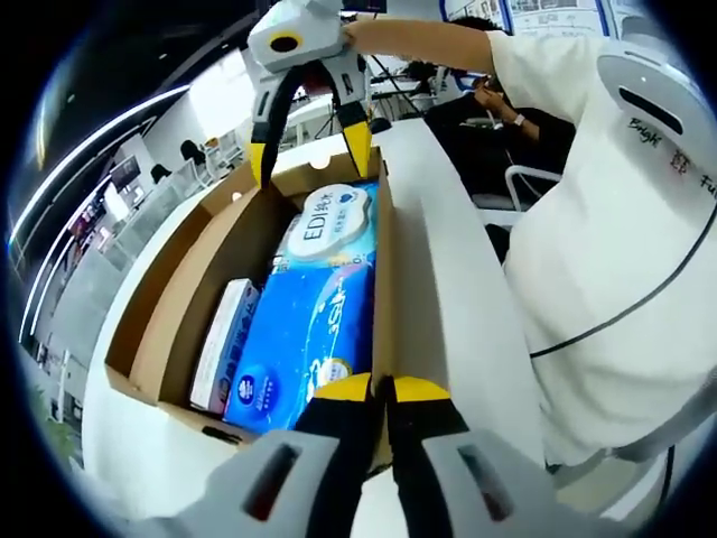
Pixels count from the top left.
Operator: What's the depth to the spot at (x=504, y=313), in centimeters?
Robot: 18.9
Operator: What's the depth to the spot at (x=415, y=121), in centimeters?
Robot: 63.3
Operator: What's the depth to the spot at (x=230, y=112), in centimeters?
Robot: 347.2
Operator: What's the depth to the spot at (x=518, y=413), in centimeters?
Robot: 13.2
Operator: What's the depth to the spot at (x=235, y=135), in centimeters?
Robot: 333.0
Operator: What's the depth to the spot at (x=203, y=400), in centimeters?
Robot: 11.9
